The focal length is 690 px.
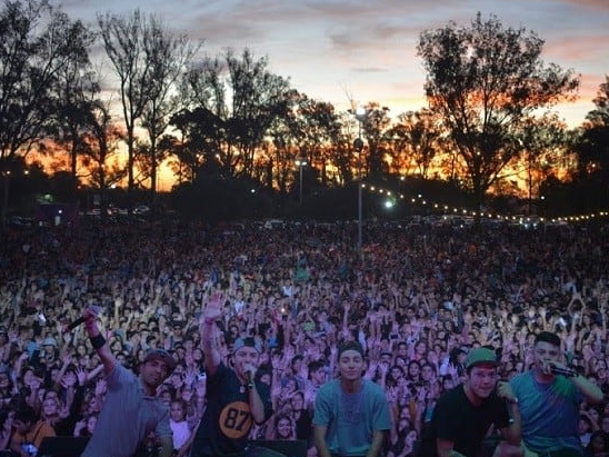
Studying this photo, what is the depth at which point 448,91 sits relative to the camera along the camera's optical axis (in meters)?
30.5

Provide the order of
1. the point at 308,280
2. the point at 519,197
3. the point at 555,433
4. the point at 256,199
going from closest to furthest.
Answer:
the point at 555,433 < the point at 308,280 < the point at 256,199 < the point at 519,197

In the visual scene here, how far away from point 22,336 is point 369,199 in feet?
114

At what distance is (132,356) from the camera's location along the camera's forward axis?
33.7 feet

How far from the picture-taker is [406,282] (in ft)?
60.3

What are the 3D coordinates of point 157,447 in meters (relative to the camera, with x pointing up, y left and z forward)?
(-1.75, 1.18, 5.60)

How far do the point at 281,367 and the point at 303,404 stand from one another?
6.49 ft

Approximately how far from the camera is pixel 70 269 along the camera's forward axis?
21882 mm

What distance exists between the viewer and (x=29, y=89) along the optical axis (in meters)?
32.2

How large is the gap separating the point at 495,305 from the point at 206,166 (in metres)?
30.7

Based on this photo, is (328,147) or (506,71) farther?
(328,147)

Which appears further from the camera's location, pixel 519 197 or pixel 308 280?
pixel 519 197

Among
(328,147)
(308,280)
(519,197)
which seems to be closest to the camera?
(308,280)

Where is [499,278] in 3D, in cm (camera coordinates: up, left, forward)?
(-150, -586, 2076)

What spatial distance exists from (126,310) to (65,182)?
58.7 m

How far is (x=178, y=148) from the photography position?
138 feet

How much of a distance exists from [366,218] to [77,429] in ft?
123

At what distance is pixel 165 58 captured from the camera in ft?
122

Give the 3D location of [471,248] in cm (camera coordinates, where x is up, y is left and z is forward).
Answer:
(-72, -606, 2500)

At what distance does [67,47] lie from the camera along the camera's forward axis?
108 feet

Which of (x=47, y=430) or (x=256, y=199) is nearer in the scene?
(x=47, y=430)

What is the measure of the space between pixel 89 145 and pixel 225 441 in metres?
35.1

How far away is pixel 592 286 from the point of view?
59.0 ft
